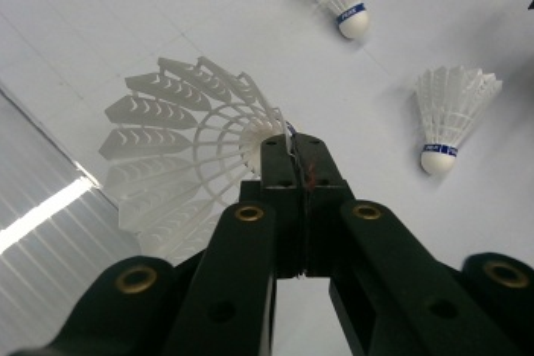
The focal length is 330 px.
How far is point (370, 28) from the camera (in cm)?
30.6
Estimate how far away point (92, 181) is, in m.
0.21
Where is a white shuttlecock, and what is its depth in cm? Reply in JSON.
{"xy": [457, 90], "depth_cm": 24.8}
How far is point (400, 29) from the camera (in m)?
0.32
